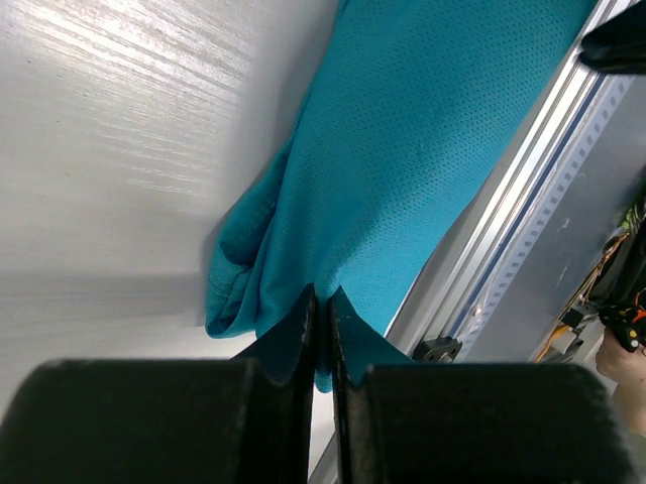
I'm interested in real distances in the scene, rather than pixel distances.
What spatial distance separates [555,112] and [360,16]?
20.6cm

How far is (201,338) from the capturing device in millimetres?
162

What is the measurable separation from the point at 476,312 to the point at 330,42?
287 mm

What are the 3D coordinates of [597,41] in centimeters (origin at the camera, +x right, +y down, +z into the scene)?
(8.6, -6.5, 12.5)

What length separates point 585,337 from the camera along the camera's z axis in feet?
2.66

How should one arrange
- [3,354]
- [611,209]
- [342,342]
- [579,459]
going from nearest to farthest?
[579,459], [342,342], [3,354], [611,209]

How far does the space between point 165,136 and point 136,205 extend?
0.02m

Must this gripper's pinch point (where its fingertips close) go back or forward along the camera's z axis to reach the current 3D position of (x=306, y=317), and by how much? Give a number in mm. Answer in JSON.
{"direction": "back", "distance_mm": 40}

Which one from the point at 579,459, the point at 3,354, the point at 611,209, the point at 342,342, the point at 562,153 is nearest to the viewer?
the point at 579,459

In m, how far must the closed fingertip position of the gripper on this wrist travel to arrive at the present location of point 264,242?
0.03

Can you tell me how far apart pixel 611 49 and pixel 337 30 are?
86mm

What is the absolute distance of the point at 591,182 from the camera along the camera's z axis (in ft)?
1.29

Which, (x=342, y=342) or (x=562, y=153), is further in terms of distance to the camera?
(x=562, y=153)

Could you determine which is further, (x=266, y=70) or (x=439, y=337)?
(x=439, y=337)

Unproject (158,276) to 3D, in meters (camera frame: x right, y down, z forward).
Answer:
(-0.057, 0.011, 0.135)

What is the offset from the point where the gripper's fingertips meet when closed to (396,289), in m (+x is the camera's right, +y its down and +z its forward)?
(0.032, 0.002, 0.023)

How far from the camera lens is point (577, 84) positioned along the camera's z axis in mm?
268

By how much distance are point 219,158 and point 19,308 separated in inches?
2.82

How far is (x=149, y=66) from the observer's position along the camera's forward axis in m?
0.10

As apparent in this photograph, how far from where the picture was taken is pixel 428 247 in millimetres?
160

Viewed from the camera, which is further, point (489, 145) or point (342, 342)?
point (489, 145)

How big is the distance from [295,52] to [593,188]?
1.315 ft

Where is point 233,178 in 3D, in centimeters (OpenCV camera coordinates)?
(-3.2, -2.3, 13.4)

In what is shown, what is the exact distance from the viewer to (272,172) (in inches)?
5.54

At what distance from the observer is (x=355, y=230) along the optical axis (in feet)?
0.43

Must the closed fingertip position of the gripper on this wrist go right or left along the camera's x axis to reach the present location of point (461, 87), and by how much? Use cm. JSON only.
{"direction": "right", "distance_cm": 4.4}

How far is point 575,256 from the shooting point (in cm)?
51.1
